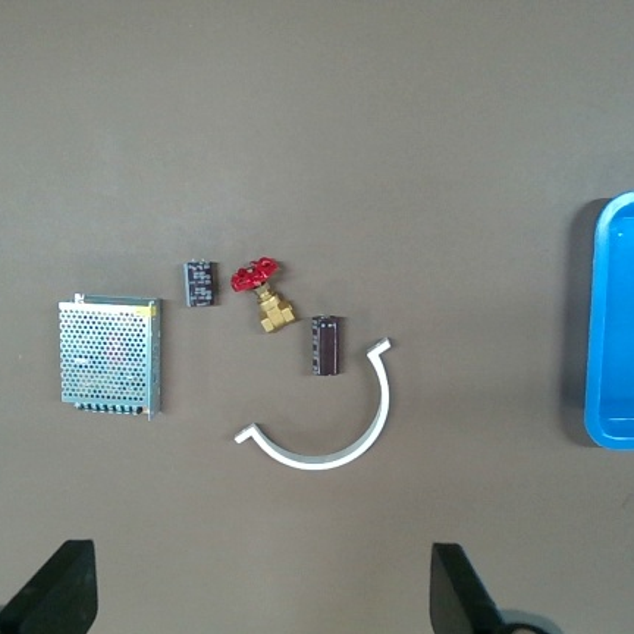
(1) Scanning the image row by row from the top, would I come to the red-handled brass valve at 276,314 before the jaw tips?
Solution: Yes.
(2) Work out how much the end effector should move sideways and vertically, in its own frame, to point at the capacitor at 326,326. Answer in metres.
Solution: Move the gripper 0.037 m right and 0.058 m up.
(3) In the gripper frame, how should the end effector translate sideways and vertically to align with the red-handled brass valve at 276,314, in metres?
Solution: Go 0.015 m left and 0.070 m up.
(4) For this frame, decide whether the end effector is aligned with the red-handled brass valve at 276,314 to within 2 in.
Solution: no
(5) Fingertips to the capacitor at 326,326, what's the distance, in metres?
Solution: That's about 0.440 m.
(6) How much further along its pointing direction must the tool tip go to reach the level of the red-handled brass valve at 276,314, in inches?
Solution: 17.4 in or so.
